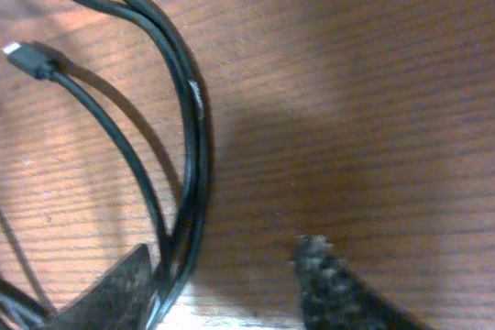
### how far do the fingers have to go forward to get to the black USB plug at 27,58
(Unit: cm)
The black USB plug at 27,58 is 6.0 centimetres ahead.

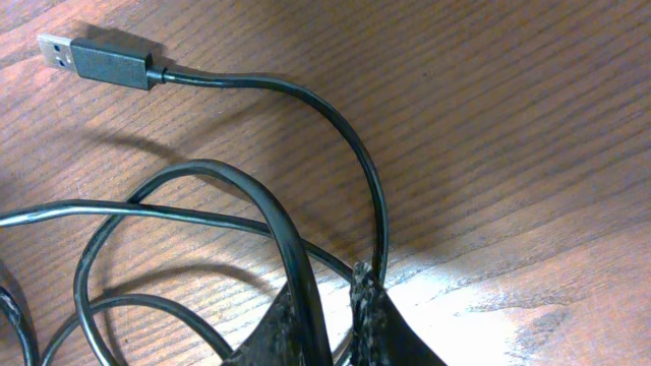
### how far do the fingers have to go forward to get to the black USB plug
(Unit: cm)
The black USB plug is 6.2 centimetres ahead.

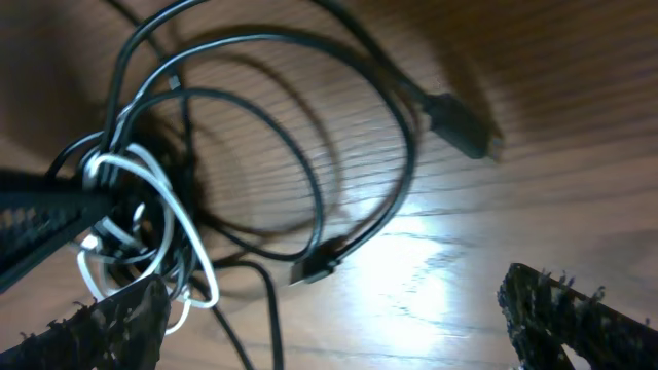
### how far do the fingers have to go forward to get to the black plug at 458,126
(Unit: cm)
The black plug at 458,126 is 6.7 centimetres ahead.

